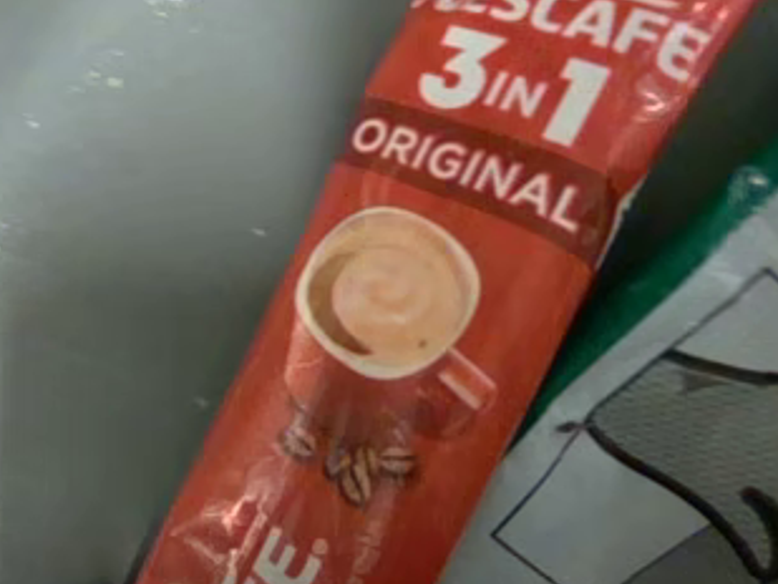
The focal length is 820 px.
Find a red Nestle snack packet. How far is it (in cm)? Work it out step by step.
Location: (567, 31)
Opposite edges: (278, 294), (514, 425)
Size in the image = √((514 − 278)² + (425 − 294)²) = 270 px
Real size ≈ 2.6 cm
Depth = focal length × real size / size in the image = 820 × 2.6 / 270 = 7.9 cm
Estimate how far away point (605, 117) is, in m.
0.07
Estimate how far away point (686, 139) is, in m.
0.09
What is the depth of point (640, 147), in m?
0.07
